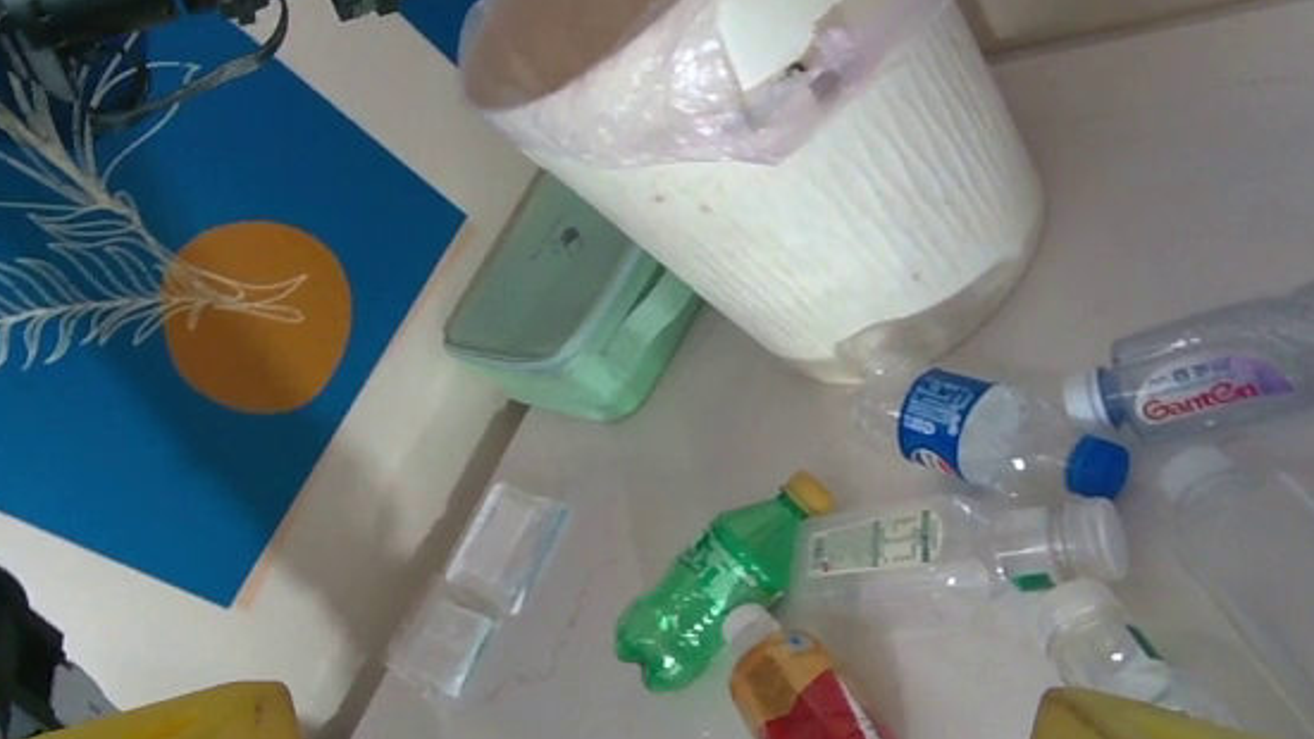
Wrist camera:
If the robot picked up the yellow cap at (802, 489), would it need to carry it left or right to reach the blue cap at (1098, 466)? right
Is a gripper opening of 0.06m wide enough to fit around the blue cap at (1098, 466)? Yes or no? yes
